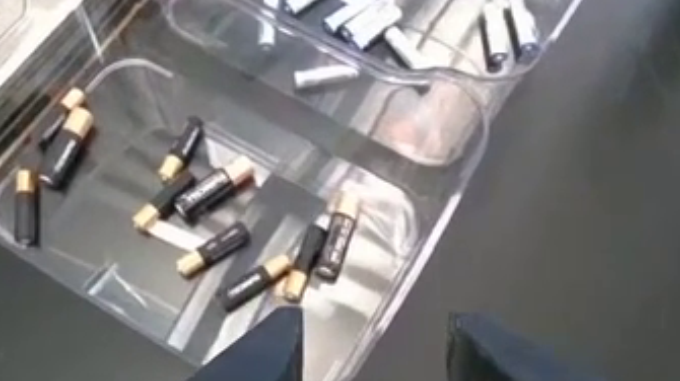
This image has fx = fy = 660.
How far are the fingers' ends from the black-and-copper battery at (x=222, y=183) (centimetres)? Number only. 28.7
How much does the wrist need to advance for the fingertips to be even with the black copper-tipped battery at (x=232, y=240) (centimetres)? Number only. 24.9
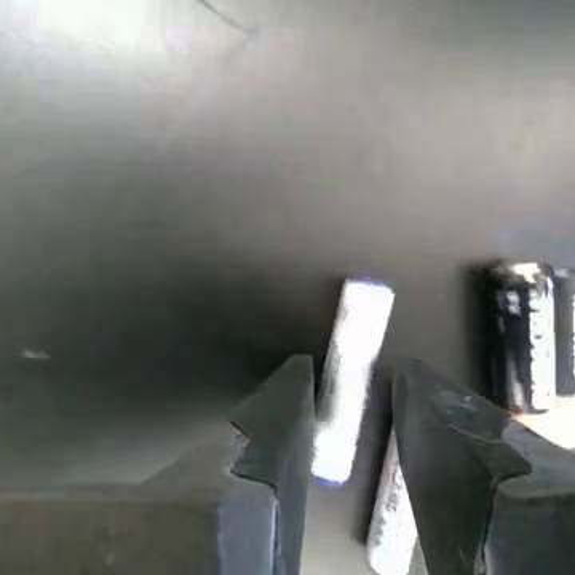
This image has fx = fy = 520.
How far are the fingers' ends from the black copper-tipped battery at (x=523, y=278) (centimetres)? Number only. 4.3
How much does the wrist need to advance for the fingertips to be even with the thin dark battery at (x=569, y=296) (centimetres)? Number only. 1.2
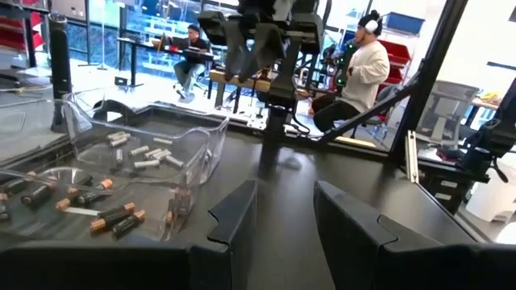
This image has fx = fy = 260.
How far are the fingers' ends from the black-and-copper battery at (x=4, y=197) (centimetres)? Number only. 38.1
